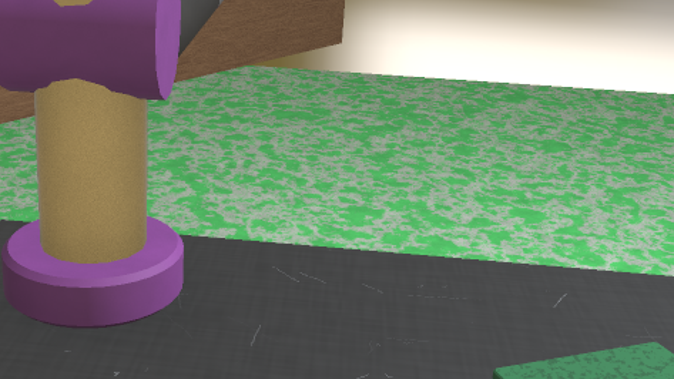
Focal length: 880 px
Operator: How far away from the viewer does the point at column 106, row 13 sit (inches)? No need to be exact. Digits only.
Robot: 20
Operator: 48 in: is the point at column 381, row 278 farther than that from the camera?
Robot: No.
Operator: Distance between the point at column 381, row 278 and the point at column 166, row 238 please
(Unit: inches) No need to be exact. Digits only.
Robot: 6
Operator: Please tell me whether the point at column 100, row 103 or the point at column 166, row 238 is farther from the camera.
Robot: point at column 166, row 238
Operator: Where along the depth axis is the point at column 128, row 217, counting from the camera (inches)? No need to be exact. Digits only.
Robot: 22
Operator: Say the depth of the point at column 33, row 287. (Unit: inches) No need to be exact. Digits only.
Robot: 21
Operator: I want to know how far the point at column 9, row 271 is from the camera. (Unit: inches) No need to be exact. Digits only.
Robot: 22
